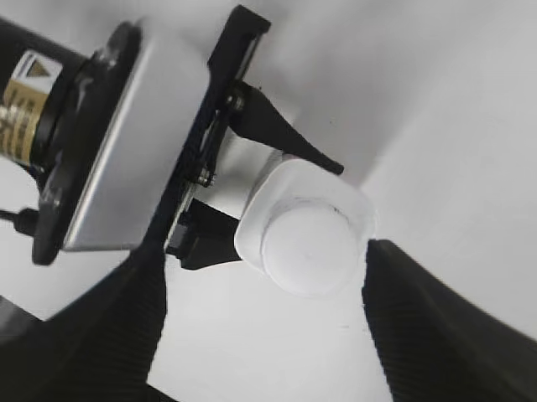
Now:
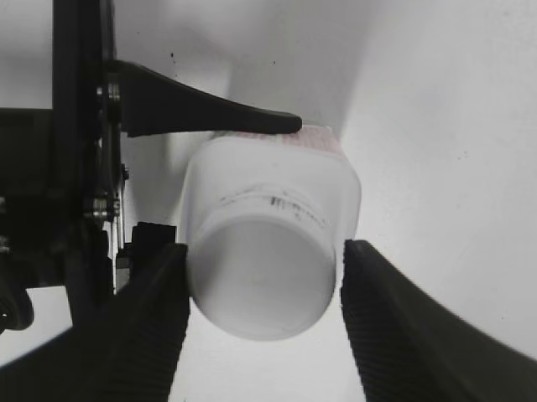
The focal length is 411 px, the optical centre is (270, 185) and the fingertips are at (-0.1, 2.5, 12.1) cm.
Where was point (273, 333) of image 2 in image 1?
[308, 291]
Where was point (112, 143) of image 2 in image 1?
[216, 136]
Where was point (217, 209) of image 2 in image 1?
[294, 203]
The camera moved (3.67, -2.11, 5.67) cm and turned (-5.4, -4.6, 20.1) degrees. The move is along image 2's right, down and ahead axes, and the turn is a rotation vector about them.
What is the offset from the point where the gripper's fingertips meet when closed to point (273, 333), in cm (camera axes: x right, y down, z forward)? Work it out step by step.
Same point in image 1: (308, 291)
Lens distortion: small
Without the rotation = (308, 291) rotated by (5.4, 4.6, -20.1) degrees = (367, 227)
Disparity in y = 227 - 333 = -106 px
Pixels from centre = 227 - 185 = 42 px
Depth = (focal length × move down - pixels from centre × move ahead) / disparity = (411 × (-2.11) - 42 × 5.67) / (-106) = (-867.21 - 238.14) / (-106) = -1105.35 / (-106) = 10.4 cm
Right of the camera = (x - centre x) × depth / focal length = (273 - 270) × 10.4 / 411 = 0.1 cm
Down from the camera = (y - centre y) × depth / focal length = (333 - 185) × 10.4 / 411 = 3.7 cm
Offset = (right, down, depth) - fingertips = (0.1, 3.7, 10.4) - (-0.1, 2.5, 12.1) = (0.2, 1.2, -1.7) cm
Between the fingers? yes
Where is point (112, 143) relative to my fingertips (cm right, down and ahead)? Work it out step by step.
Same point in image 1: (216, 136)
Lens distortion: small
Without the rotation = (216, 136) rotated by (5.4, 4.6, -20.1) degrees = (228, 114)
Disparity in x = 228 - 112 = 116 px
Pixels from centre = 228 - 270 = -42 px
Depth = (focal length × move right - pixels from centre × move ahead) / disparity = (411 × 3.67 - (-42) × 5.67) / 116 = (1508.37 - (-238.14)) / 116 = 1746.51 / 116 = 15.1 cm
Right of the camera = (x - centre x) × depth / focal length = (112 - 270) × 15.1 / 411 = -5.8 cm
Down from the camera = (y - centre y) × depth / focal length = (143 - 185) × 15.1 / 411 = -1.5 cm
Offset = (right, down, depth) - fingertips = (-5.8, -1.5, 15.1) - (-0.1, 2.5, 12.1) = (-5.7, -4.0, 3.0) cm
Between the fingers? no
